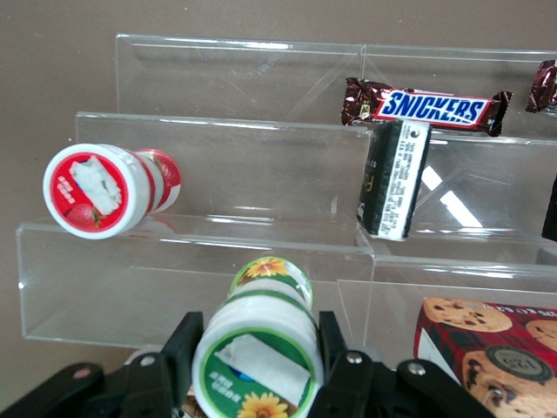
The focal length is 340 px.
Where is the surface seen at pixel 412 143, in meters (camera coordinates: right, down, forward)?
(0.078, -0.040, 0.202)

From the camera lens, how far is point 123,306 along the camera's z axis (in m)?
0.224

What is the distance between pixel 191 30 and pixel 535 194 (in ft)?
1.246

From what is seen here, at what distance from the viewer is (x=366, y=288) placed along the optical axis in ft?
0.721

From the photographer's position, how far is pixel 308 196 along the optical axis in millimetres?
322

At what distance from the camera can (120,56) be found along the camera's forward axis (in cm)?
34.0

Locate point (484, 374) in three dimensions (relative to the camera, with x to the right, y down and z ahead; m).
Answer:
(0.085, 0.070, 0.140)

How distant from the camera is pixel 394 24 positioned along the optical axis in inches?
12.80

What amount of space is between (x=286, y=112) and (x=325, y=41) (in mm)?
79

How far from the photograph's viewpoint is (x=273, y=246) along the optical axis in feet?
0.714

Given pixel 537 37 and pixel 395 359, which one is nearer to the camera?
pixel 395 359

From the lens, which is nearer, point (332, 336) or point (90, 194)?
point (332, 336)

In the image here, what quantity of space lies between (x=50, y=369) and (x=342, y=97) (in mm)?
458

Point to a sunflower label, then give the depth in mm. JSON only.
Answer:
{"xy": [258, 365], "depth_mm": 130}

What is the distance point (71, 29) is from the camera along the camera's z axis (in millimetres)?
338

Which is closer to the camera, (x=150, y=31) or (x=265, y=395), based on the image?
(x=265, y=395)

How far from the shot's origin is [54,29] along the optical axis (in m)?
0.339

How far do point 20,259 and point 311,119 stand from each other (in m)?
0.265
